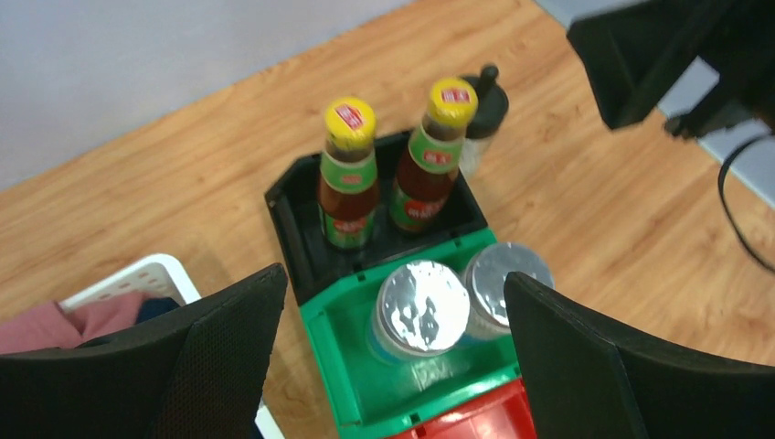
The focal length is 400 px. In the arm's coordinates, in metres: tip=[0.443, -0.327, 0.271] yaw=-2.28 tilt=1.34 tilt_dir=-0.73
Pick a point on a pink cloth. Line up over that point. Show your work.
Pink cloth: pixel (44, 328)
Going straight down, the gripper lands at: (376, 334)
Error right in the image ≈ -0.230 m
Error up in the image ≈ 0.002 m
Image right, in the arm's axes = (cos(yaw), sin(yaw)) = (cos(-2.28), sin(-2.28)) = (-0.651, -0.759)
Image up, in the arm's axes = (-sin(yaw), cos(yaw)) = (0.759, -0.651)
Move = error right × image right + error up × image up = -0.230 × (-0.651, -0.759) + 0.002 × (0.759, -0.651) = (0.151, 0.173) m
Goal = tip + move = (0.443, -0.327) + (0.151, 0.173) = (0.594, -0.154) m
Distance to move = √(0.151² + 0.173²) = 0.230 m
Lined up before the move (within 0.02 m)? 0.230 ≥ 0.02, so no
